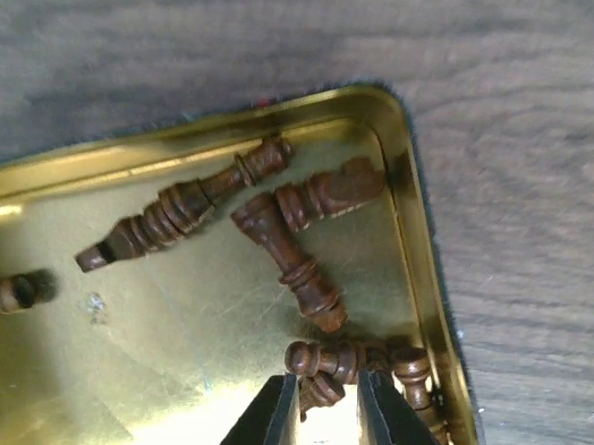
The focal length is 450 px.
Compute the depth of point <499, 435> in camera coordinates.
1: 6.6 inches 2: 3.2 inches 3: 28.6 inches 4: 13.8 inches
1

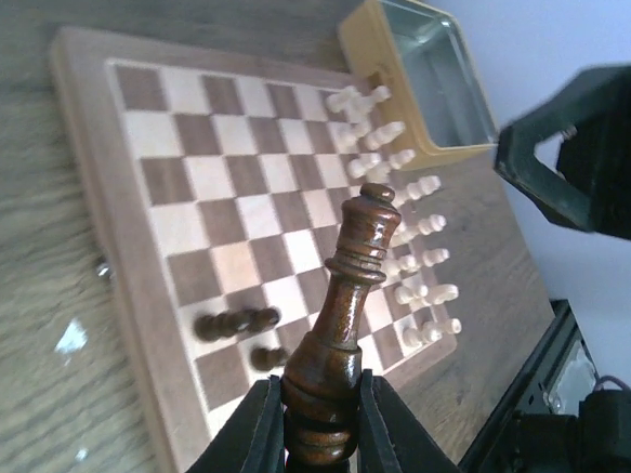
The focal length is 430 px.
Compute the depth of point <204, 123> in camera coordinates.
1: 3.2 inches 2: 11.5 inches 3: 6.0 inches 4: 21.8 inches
2

